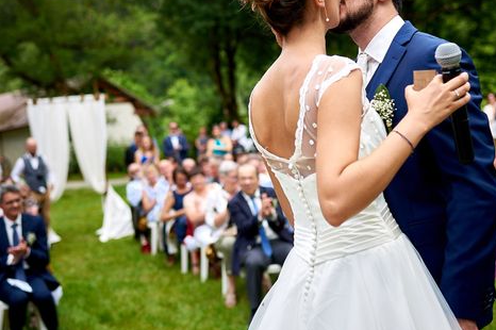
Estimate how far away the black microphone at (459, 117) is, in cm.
177.4
